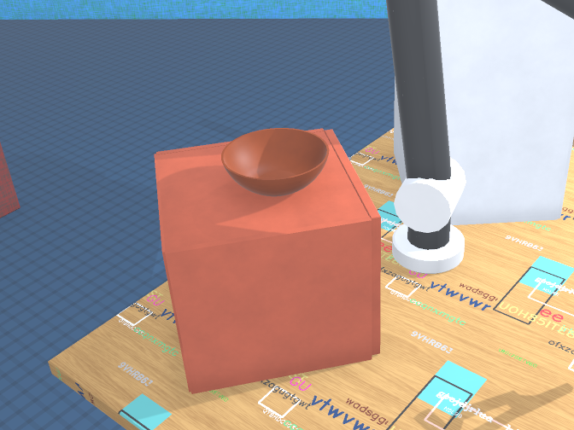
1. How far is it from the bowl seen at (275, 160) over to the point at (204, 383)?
33.8cm
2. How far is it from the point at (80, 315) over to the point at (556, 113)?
148.1cm
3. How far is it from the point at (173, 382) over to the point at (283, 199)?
31.9cm
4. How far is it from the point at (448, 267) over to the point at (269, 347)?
37.9cm
